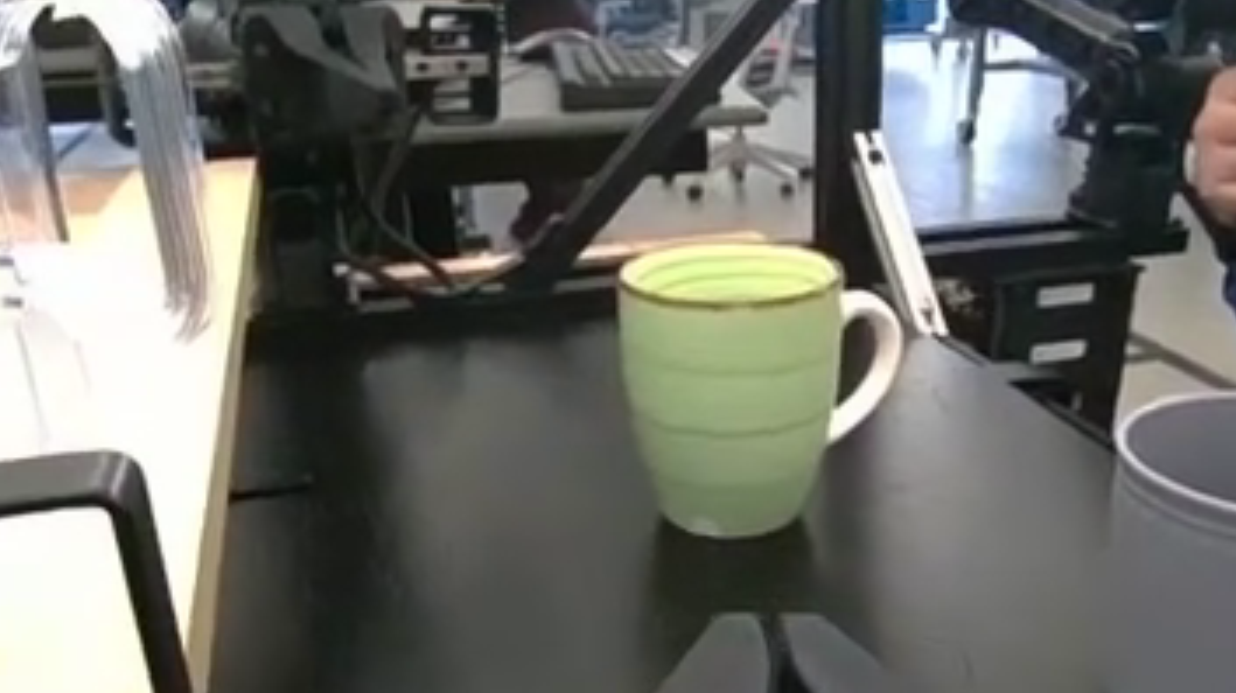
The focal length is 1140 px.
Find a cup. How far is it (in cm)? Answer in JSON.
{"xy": [740, 309], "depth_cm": 40.5}
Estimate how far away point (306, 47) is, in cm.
48.0
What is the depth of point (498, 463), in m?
0.539
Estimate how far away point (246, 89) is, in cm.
49.4
